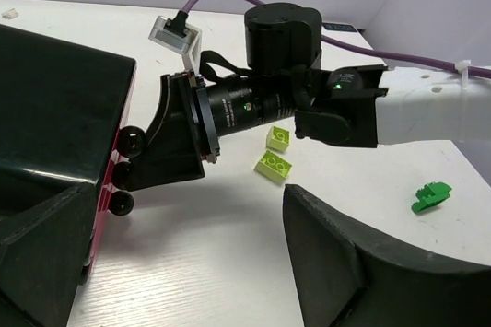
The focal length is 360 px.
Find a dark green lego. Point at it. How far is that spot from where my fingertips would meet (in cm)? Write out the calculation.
Where the fingertips would meet: at (187, 191), depth ≈ 14.9 cm
Dark green lego: at (433, 193), depth ≈ 59.4 cm
Forward = object depth - fingertip depth = 59.4 - 14.9 = 44.5 cm
Right of the fingertips ≈ 39.2 cm
Down from the fingertips ≈ 5.5 cm
Total distance = √(forward² + right² + down²) = √(44.5² + 39.2² + 5.5²) = 59.6 cm
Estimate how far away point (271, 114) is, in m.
0.37
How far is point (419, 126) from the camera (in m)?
0.31
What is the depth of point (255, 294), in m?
0.44
